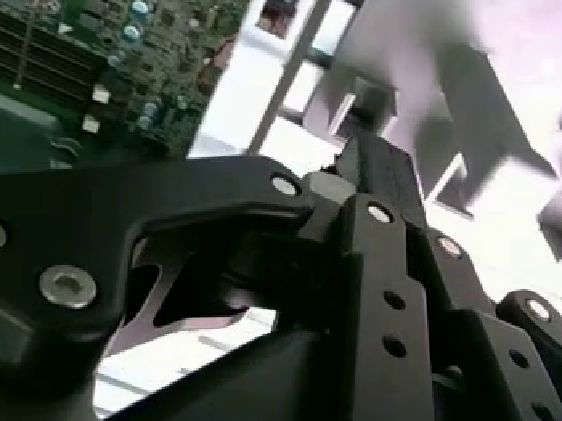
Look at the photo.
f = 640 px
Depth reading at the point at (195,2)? 339 mm
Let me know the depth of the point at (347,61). 362 mm
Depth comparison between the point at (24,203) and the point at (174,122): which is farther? the point at (174,122)
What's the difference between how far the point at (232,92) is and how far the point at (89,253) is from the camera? 122 mm
